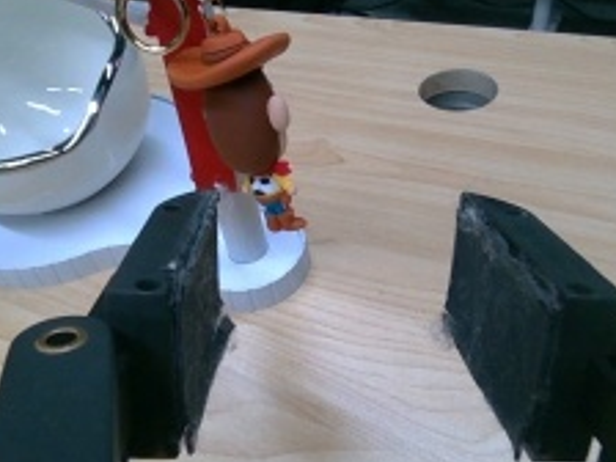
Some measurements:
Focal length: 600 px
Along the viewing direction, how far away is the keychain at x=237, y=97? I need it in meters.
approx. 0.182 m

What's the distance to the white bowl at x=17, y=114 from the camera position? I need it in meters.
approx. 0.353 m

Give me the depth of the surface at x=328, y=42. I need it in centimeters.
approx. 45.7 cm

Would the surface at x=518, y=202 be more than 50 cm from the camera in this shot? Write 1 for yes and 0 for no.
0

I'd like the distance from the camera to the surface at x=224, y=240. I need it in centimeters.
approx. 30.0 cm

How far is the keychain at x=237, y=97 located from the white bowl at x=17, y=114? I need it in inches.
approx. 9.2 in

